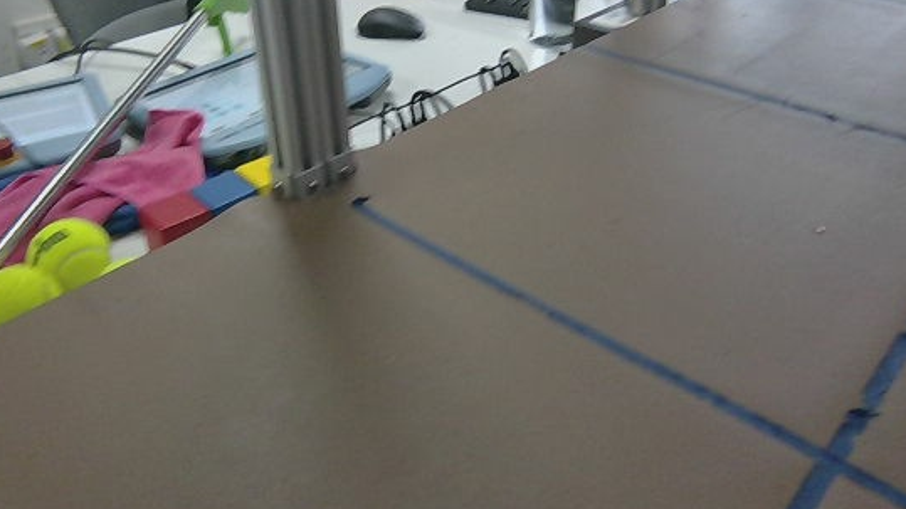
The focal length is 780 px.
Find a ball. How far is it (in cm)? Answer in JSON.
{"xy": [69, 247], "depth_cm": 67.7}
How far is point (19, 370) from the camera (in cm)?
50.3
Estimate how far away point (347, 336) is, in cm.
52.0
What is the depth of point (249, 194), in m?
0.73
